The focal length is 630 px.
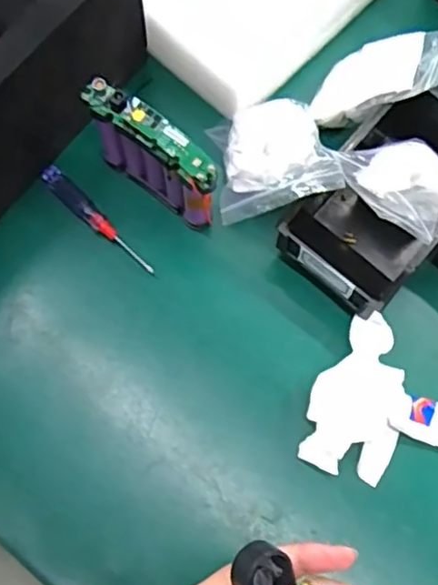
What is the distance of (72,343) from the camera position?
51.5cm

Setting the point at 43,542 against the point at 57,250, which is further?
the point at 57,250

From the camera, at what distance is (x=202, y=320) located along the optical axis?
0.527m

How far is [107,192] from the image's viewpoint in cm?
55.6

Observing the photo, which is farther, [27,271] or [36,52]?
[27,271]

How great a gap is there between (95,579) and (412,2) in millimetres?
596

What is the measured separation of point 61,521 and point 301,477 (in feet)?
0.603

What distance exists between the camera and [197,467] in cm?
48.1

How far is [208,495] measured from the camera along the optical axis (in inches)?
18.60

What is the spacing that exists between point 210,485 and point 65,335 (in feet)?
0.552

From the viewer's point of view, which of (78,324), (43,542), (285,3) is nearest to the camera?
(43,542)

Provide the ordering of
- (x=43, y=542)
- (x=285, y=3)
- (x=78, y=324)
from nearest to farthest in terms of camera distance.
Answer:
(x=43, y=542) → (x=78, y=324) → (x=285, y=3)

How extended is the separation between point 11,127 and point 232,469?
30.5cm

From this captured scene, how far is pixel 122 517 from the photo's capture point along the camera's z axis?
0.467 m

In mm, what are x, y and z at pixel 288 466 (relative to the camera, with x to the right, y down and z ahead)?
(54, 135, 478)

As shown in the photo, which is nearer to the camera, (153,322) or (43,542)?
(43,542)

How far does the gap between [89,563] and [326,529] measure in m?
0.177

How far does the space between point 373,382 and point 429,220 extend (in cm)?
13.0

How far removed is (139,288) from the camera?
0.530 m

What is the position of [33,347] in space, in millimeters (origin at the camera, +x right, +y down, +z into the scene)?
(-148, 46, 513)

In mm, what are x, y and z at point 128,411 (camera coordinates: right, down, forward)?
(-70, 94, 492)

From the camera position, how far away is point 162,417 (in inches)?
19.43

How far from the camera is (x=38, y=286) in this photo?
1.746 ft
